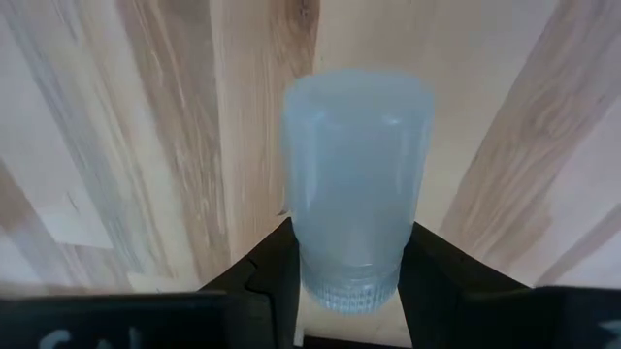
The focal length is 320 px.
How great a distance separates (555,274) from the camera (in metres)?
0.224

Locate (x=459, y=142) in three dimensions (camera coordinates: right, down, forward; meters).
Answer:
(0.074, -0.018, 0.158)

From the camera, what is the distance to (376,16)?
124mm

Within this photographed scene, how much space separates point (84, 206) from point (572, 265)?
336 mm

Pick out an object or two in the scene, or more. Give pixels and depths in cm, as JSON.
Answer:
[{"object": "ribbed cap", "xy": [351, 294], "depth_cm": 9.4}]

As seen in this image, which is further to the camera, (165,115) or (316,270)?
(165,115)

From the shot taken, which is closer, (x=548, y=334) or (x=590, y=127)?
(x=548, y=334)

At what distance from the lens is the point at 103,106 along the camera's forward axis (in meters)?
0.158

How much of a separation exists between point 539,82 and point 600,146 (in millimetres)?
54

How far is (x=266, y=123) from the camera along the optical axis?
15.8 cm

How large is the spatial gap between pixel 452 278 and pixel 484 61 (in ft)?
0.351

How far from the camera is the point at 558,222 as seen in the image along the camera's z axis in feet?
0.623

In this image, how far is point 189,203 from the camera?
20.0 cm

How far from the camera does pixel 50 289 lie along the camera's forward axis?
28.6 centimetres

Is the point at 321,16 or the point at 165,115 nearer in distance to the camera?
the point at 321,16

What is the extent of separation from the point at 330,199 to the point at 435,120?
0.091 metres

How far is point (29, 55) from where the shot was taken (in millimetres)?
143

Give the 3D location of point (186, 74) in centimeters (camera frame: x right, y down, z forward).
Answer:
(-5.8, -4.8, 14.4)
